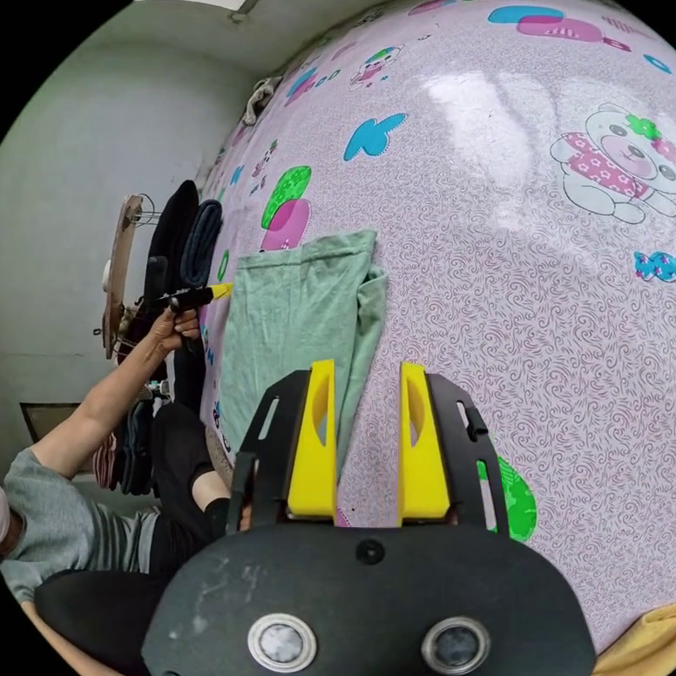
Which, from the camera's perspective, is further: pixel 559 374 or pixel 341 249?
pixel 341 249

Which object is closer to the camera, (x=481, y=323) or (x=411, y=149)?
(x=481, y=323)

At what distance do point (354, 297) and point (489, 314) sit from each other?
0.572 feet

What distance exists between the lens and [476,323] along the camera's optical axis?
0.24 meters

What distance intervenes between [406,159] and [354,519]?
59.1 cm

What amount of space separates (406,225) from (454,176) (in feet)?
0.32

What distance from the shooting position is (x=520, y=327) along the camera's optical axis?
0.20 metres

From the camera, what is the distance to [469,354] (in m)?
0.24

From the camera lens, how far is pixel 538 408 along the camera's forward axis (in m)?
0.18

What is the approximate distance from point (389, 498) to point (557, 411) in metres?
0.24

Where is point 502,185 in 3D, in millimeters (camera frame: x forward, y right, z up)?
(224, 188, 189)

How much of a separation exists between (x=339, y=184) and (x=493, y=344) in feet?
1.39

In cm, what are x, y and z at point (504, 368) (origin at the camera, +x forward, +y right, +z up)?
(21.2, 16.9, -2.9)

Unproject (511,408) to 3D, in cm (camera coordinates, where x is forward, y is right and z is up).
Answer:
(20.1, 17.4, -6.8)

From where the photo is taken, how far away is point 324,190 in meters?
0.48

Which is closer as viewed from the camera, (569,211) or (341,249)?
(569,211)

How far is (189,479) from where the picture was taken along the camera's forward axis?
0.71 m

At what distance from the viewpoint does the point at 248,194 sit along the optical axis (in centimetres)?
86.7

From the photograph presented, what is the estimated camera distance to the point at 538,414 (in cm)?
17.9

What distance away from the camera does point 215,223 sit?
107.1 centimetres

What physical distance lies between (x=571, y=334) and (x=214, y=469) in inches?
39.39
